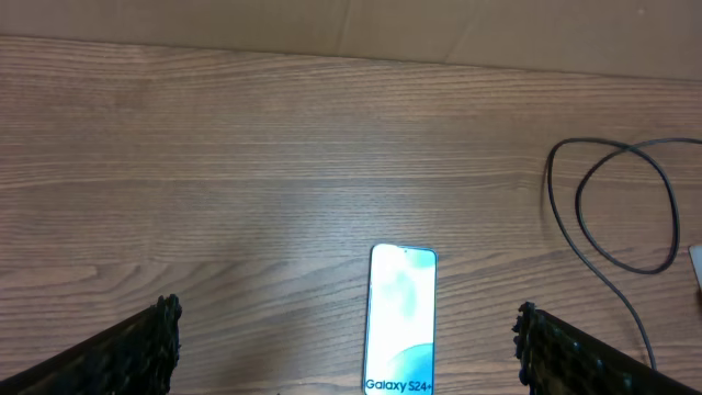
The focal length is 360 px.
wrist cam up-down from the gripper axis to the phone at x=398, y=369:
Down: 10.0 inches.
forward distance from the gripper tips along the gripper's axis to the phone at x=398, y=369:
7.3 inches.
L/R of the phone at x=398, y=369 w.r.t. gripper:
Right.
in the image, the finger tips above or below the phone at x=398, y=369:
Above.
